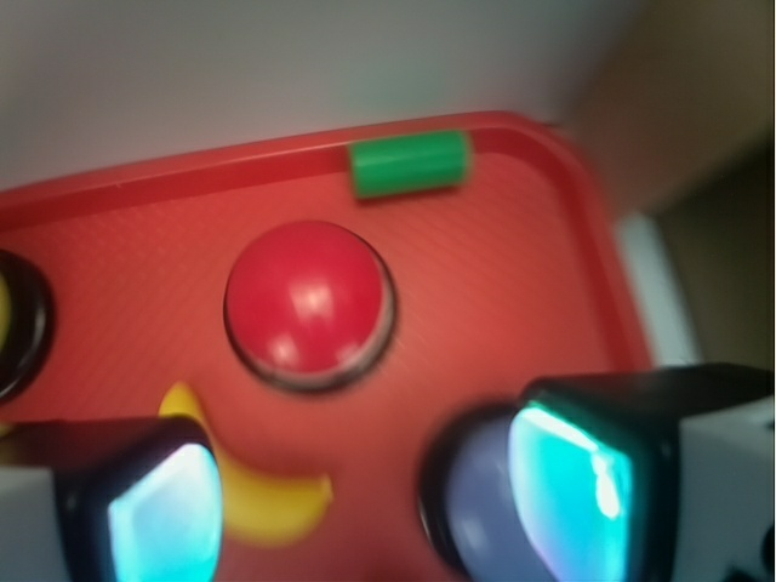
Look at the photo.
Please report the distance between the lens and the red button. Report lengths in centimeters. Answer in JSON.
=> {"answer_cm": 17.4}
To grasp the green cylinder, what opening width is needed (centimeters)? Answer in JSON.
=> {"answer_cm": 2.9}
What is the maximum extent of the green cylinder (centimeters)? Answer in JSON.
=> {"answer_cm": 6.1}
